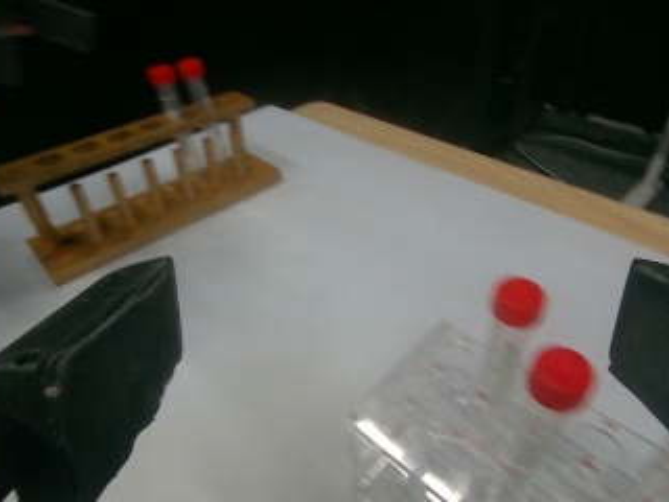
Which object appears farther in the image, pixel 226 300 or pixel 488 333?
pixel 226 300

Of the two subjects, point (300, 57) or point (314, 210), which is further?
point (300, 57)

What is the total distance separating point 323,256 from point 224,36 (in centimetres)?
87.3

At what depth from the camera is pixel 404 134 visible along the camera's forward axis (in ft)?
2.075

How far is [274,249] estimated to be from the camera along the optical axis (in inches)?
16.25

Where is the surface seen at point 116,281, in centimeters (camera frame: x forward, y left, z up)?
(7.7, 3.7, -0.5)

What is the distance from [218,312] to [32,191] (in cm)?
18.6

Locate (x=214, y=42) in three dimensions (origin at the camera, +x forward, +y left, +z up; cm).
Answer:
(104.6, 27.5, 47.7)

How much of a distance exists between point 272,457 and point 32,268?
0.288 m

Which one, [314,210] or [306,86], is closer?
[314,210]

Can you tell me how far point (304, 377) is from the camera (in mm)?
306

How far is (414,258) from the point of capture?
1.301 ft

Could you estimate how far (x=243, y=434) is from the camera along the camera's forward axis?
0.275 metres

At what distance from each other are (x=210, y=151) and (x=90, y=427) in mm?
404

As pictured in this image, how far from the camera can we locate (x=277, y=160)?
543 millimetres

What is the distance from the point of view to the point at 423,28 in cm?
146.4

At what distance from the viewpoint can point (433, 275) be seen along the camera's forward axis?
1.241 ft

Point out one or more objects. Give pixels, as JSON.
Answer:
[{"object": "wooden rack", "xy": [134, 183]}]
